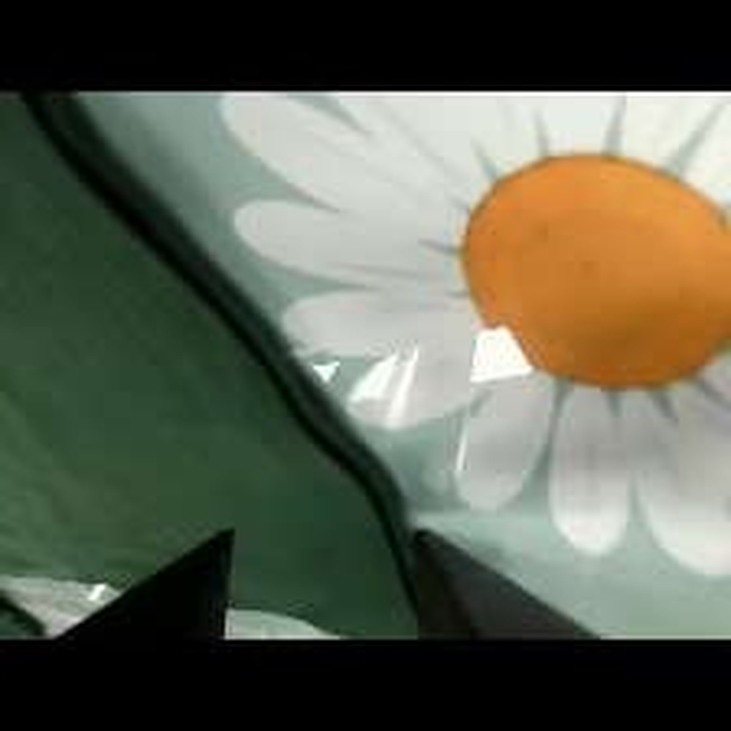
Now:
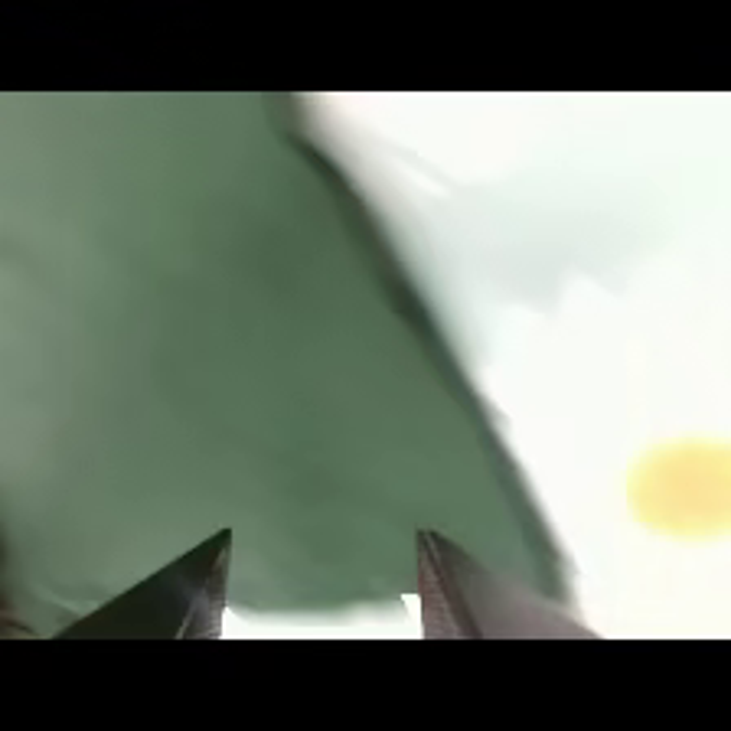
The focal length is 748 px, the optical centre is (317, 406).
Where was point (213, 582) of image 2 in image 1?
on the gripper
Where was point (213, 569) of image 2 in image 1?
on the gripper
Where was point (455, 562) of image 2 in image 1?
on the gripper
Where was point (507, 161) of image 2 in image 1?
out of view
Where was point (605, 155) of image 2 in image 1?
out of view
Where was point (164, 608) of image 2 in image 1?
on the gripper
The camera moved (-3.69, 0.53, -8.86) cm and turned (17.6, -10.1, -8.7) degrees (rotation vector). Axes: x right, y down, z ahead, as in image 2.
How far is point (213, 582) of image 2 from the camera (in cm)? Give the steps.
Same point in image 1: it moves with the camera, so can't triangulate
Depth by eye: about 17.1 cm
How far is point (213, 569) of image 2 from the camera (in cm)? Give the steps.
Same point in image 1: it moves with the camera, so can't triangulate
Depth by eye: about 17.0 cm
